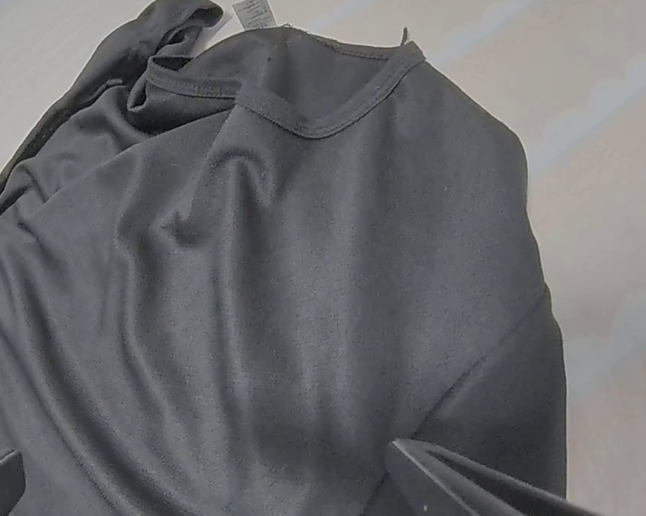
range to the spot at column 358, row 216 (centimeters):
17.7
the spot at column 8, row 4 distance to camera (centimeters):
71.6
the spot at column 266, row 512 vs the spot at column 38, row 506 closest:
spot at column 266, row 512
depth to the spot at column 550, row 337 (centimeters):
13.8
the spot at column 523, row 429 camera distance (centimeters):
12.7
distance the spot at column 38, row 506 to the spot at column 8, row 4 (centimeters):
118.8
